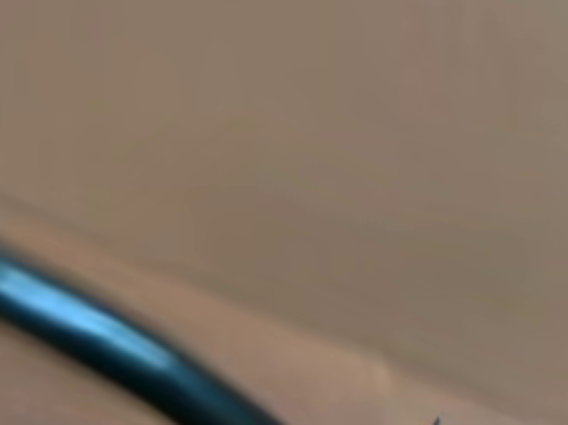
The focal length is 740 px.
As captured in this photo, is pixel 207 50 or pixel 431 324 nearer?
pixel 207 50

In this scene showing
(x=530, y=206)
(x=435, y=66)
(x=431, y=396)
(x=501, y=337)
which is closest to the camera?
(x=435, y=66)

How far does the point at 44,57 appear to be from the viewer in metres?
0.633

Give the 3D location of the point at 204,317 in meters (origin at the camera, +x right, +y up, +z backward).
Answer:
(-0.070, -0.097, -0.697)

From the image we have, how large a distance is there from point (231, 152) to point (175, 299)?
17.2 centimetres

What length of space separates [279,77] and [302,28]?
0.046 meters

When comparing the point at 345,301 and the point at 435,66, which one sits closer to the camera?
the point at 435,66

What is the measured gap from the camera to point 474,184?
0.531 meters

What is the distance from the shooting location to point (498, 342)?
619 mm

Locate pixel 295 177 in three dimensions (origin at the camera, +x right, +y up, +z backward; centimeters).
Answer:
(1.1, 2.8, -60.0)

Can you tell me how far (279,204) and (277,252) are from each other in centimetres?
5.5

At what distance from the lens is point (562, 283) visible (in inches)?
21.75

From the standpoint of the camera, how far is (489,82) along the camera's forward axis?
47.9 cm

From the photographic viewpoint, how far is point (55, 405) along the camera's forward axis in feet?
2.033

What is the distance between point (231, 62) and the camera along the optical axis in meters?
0.558

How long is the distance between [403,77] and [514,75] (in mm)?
77

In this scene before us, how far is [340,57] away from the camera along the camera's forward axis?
1.694 ft

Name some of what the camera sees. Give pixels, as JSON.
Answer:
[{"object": "thicker black wire", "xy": [16, 297]}]
